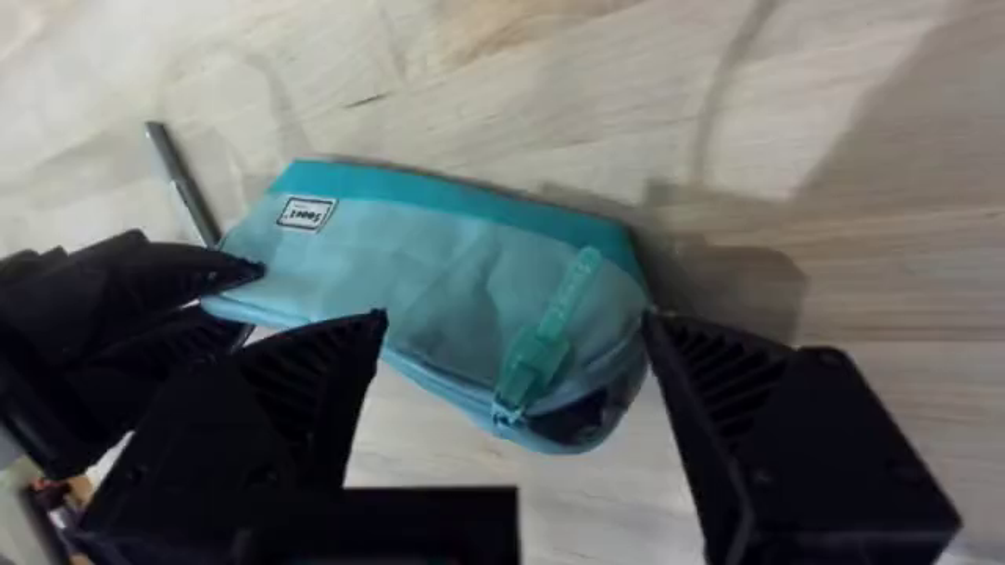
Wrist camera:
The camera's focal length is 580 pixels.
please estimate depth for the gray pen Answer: 42 cm.
